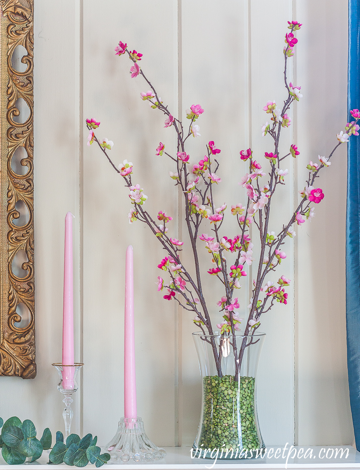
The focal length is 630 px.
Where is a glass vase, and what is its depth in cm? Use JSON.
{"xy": [228, 395], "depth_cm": 103.0}
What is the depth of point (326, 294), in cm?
117.1
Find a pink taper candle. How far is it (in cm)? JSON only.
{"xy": [68, 308], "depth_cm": 106.8}
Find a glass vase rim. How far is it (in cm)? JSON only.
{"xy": [236, 334], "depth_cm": 112.2}
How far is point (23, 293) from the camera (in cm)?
115.2
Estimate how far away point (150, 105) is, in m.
1.194
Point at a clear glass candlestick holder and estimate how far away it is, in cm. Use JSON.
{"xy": [68, 390], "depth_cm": 105.0}
